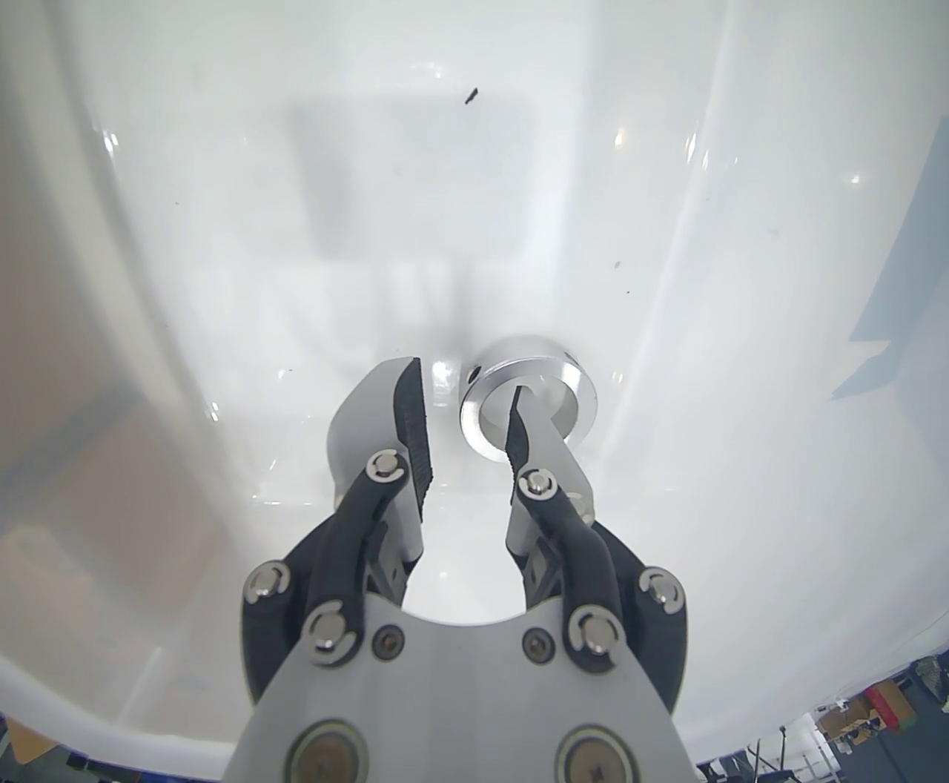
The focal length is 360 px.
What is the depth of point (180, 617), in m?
0.12
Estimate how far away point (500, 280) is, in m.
0.12
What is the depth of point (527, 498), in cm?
8.6
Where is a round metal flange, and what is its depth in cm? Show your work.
Pixel: (535, 362)
Endpoints: (459, 410), (590, 380)
Size in pixels = √((590 − 459)² + (410 − 380)²) = 134 px
True size ≈ 4.8 cm
Depth = focal length × true size / size in pixels = 360 × 4.8 / 134 = 12.9 cm
